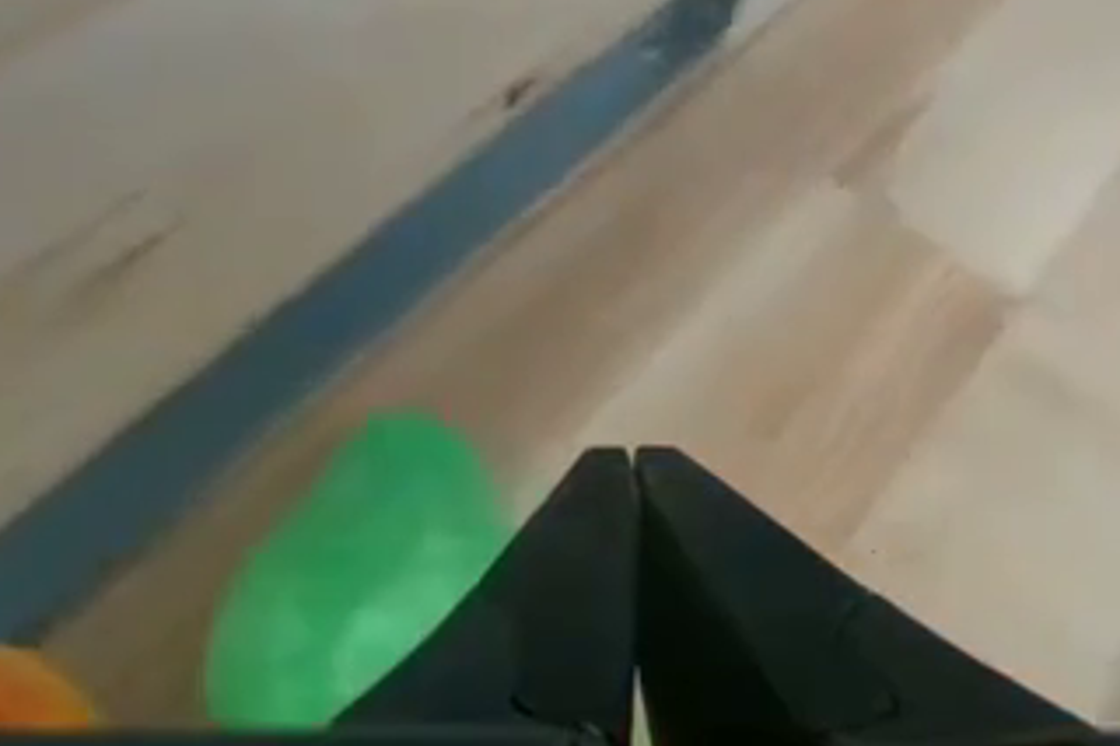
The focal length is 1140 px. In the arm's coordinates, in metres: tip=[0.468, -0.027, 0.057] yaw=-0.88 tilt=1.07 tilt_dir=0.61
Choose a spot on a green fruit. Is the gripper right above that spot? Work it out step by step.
Green fruit: at (348, 569)
Where the gripper would land: (549, 725)
Error right in the picture ≈ -0.029 m
Error up in the picture ≈ 0.015 m
Picture right, in the arm's axes = (cos(yaw), sin(yaw)) = (cos(-0.88), sin(-0.88)) = (0.637, -0.771)
Picture up, in the arm's axes = (-sin(yaw), cos(yaw)) = (0.771, 0.637)
Move = error right × picture right + error up × picture up = -0.029 × (0.637, -0.771) + 0.015 × (0.771, 0.637) = (-0.007, 0.032) m
Target = tip + move = (0.468, -0.027) + (-0.007, 0.032) = (0.461, 0.005) m
Distance to move = √((-0.007)² + 0.032²) = 0.033 m
Lined up (within 0.02 m)? 0.033 ≥ 0.02, so no
